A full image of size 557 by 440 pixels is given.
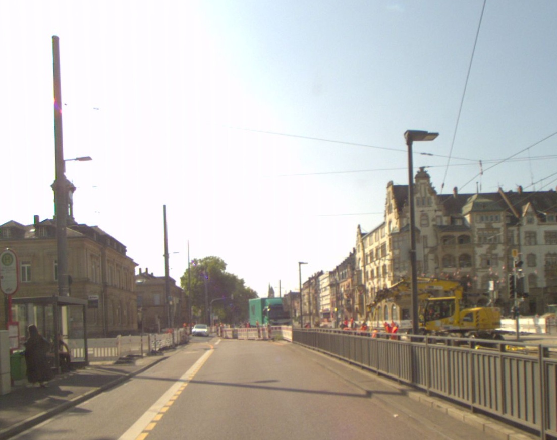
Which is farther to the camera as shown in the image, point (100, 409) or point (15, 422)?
point (100, 409)

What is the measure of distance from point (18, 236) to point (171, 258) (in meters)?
15.1

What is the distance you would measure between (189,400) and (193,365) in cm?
863

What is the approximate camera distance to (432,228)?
7758cm

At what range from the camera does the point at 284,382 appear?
37.4 ft

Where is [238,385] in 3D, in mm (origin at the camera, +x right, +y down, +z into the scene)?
(-1038, 4314, 11436)

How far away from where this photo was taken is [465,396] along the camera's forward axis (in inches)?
228

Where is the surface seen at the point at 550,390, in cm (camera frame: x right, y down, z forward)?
(253, 159, 420)

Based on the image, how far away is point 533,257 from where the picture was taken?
77992mm

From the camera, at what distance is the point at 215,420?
287 inches

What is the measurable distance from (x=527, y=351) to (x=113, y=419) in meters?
18.5

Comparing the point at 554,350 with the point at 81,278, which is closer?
the point at 554,350

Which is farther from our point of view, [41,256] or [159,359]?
[41,256]

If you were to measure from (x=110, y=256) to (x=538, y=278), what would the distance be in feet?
218

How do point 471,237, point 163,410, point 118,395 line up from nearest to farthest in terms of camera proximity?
point 163,410
point 118,395
point 471,237

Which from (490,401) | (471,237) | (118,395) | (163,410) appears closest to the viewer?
(490,401)

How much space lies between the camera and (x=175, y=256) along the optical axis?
46175 mm

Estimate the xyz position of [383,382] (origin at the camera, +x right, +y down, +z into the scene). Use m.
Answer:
(2.25, 3.49, 9.51)

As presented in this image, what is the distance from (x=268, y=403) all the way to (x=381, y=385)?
7.90 feet

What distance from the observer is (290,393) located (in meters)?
9.70

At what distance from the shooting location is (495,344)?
2480 centimetres

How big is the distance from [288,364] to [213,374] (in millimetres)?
3215

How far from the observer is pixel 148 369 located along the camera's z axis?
54.7ft
